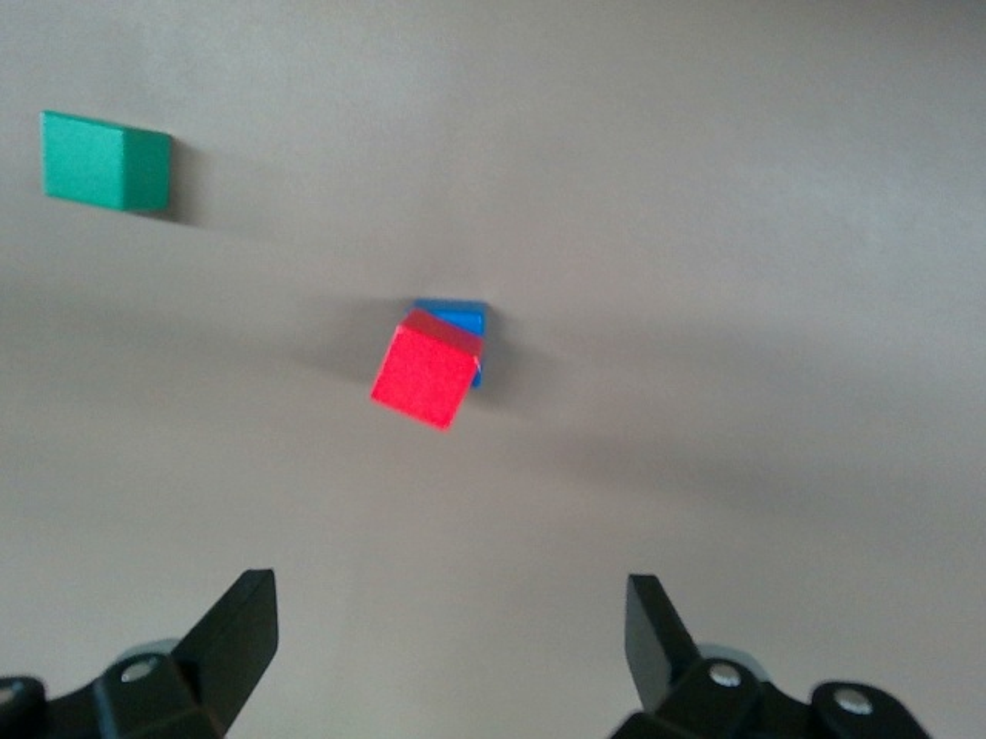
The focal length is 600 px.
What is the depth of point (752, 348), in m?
0.419
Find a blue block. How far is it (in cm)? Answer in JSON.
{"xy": [467, 314], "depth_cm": 37.6}
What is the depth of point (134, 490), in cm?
45.7
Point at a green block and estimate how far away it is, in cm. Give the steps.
Pixel: (97, 162)
Opposite edges: (95, 203), (110, 123)
Size in pixels = sqrt((110 - 95)^2 + (203 - 123)^2) = 81 px
True size: about 4.7 cm
Depth = focal length * true size / size in pixels = 600 * 4.7 / 81 = 34.8 cm
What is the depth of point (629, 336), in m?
0.419
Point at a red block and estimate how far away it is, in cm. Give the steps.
Pixel: (429, 365)
Opposite edges: (407, 415), (448, 323)
Size in pixels = sqrt((448 - 407)^2 + (415 - 323)^2) = 101 px
True size: about 6.0 cm
Depth = focal length * true size / size in pixels = 600 * 6.0 / 101 = 35.6 cm
